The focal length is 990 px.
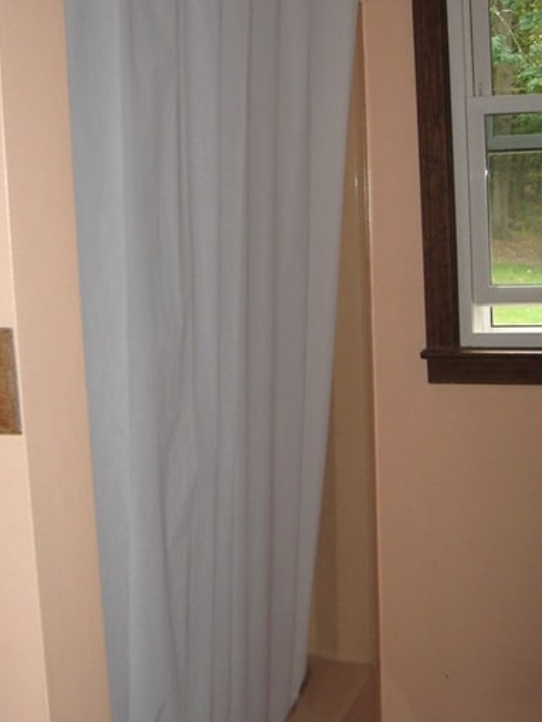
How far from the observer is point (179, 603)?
4.76 feet

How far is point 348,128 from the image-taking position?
209 cm

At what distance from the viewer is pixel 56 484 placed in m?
1.09

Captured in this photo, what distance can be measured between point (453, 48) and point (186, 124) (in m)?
0.96

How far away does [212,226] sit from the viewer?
4.81 ft

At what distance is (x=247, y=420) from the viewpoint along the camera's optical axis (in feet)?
5.47

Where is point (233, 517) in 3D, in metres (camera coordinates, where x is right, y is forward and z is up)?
(-0.06, 1.59, -0.25)

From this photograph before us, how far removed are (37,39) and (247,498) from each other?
0.87 m

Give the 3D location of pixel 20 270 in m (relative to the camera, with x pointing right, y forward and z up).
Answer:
(-0.26, 1.02, 0.09)

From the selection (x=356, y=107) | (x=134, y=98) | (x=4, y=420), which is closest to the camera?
(x=4, y=420)

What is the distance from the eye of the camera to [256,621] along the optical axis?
176 centimetres

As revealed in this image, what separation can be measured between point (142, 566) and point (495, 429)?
1.12m

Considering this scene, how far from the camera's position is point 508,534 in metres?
2.24

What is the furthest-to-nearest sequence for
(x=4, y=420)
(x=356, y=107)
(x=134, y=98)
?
(x=356, y=107) → (x=134, y=98) → (x=4, y=420)

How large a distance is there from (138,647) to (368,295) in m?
1.12

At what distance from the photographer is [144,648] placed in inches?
53.5

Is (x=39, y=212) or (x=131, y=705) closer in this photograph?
(x=39, y=212)

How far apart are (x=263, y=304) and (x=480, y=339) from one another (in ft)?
2.34

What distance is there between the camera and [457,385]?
2229 millimetres

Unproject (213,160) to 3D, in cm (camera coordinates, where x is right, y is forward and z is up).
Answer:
(-9, 146, 30)

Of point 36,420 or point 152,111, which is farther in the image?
point 152,111

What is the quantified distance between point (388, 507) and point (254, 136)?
3.36 feet

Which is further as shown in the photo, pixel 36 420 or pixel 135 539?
pixel 135 539
